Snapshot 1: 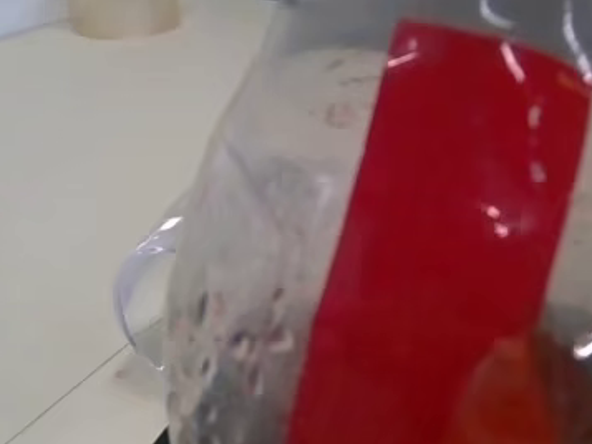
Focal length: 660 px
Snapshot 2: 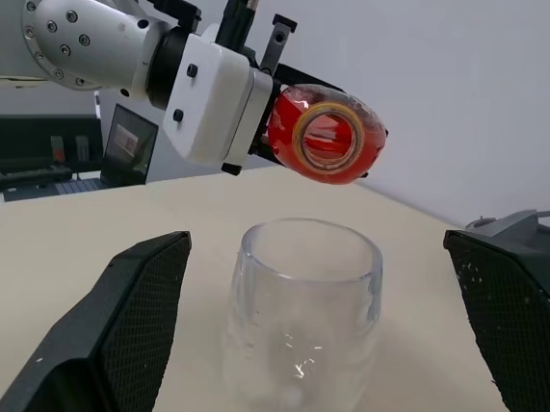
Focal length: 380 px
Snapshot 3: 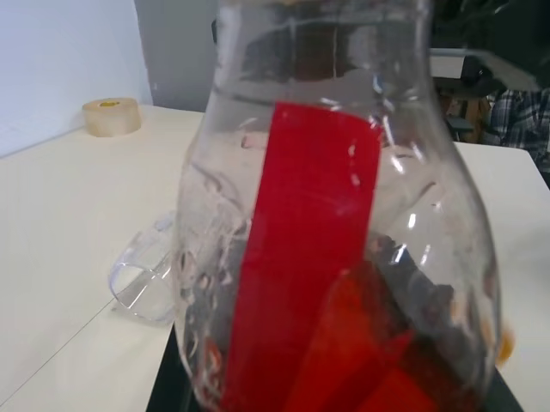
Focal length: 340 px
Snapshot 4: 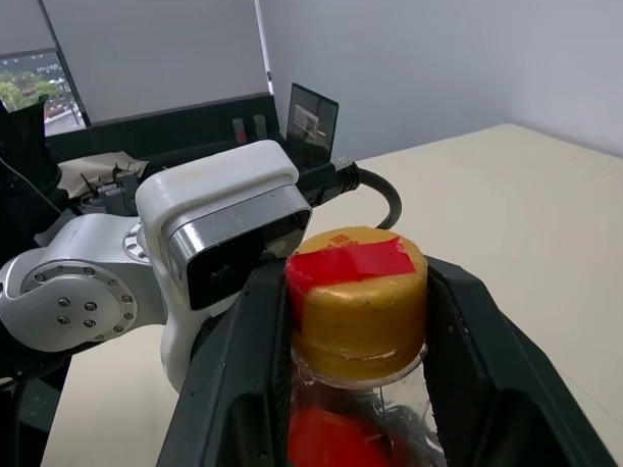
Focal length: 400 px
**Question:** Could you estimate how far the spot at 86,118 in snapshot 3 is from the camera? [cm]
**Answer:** ~65.8 cm.

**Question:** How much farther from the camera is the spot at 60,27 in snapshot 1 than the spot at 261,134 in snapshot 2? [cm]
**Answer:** 51.2 cm.

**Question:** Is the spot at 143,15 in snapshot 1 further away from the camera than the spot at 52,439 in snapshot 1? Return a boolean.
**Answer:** True

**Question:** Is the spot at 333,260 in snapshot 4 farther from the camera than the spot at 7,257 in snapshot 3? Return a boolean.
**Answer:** False

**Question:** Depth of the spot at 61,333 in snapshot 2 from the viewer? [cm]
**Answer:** ~6.0 cm.

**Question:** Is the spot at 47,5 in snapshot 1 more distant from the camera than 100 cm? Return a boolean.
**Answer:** False

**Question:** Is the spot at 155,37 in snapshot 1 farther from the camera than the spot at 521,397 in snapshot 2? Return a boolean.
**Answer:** True

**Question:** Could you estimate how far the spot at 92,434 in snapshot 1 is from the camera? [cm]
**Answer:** ~21.6 cm.

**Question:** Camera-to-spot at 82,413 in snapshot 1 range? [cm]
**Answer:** ~22.4 cm.

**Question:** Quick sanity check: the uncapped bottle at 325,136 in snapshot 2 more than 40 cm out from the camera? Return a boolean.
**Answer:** False

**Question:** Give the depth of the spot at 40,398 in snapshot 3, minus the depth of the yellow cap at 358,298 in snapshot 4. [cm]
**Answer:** 15.0 cm.

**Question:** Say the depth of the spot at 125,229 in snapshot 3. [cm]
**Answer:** ~39.2 cm.

